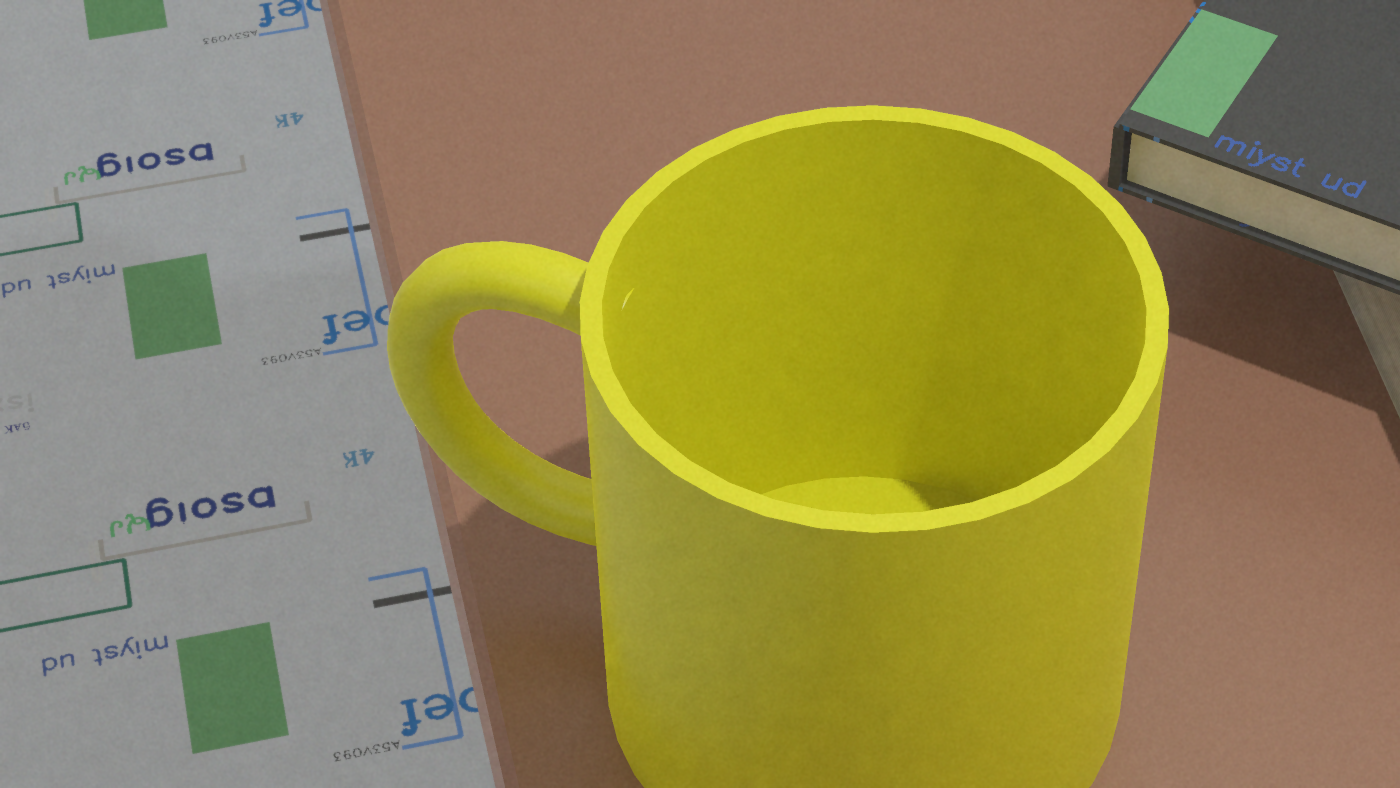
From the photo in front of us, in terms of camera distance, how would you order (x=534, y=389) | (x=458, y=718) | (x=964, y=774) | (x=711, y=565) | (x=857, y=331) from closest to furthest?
(x=711, y=565), (x=964, y=774), (x=857, y=331), (x=534, y=389), (x=458, y=718)

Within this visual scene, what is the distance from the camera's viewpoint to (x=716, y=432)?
482 mm

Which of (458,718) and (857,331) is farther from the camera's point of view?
(458,718)

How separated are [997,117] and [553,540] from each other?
4.93 inches

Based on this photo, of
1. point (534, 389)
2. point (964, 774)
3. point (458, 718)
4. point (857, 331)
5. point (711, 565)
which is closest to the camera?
point (711, 565)

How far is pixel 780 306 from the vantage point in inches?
18.45

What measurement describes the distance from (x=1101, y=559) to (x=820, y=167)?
0.073m

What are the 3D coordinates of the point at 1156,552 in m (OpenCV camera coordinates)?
(0.073, 0.025, 0.494)

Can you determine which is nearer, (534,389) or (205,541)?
(534,389)

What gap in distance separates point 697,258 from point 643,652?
58 mm

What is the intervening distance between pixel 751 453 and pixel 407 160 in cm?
10.5

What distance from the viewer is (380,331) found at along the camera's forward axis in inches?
67.80

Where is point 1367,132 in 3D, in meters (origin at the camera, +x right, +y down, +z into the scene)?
(0.106, -0.042, 0.494)

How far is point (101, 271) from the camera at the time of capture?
5.770 ft

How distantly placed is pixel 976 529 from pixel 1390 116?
141mm

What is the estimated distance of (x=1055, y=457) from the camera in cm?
47.4

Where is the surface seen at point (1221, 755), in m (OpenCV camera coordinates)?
(0.079, 0.055, 0.468)

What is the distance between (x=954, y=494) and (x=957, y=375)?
0.091 ft

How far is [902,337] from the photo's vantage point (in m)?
0.476

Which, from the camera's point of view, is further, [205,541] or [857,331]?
[205,541]

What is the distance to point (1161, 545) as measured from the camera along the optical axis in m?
0.495

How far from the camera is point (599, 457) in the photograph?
1.383ft

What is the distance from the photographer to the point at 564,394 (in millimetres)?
520
